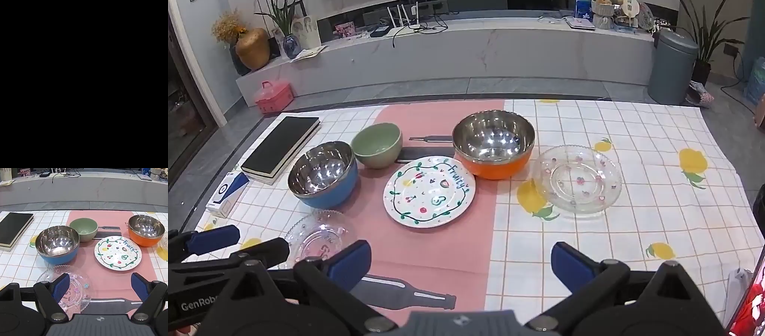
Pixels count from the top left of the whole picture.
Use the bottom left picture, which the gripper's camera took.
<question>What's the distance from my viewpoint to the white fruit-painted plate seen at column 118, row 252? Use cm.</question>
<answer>44.7</answer>
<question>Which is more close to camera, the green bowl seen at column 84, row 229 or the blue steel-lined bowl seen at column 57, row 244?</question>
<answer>blue steel-lined bowl</answer>
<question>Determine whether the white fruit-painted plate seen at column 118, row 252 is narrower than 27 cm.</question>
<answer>Yes.</answer>
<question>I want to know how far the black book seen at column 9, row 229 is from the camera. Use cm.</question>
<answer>48.3</answer>
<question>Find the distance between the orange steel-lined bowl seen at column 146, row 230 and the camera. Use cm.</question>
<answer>49.0</answer>
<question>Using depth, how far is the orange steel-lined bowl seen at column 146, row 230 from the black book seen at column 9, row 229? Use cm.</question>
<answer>53.0</answer>
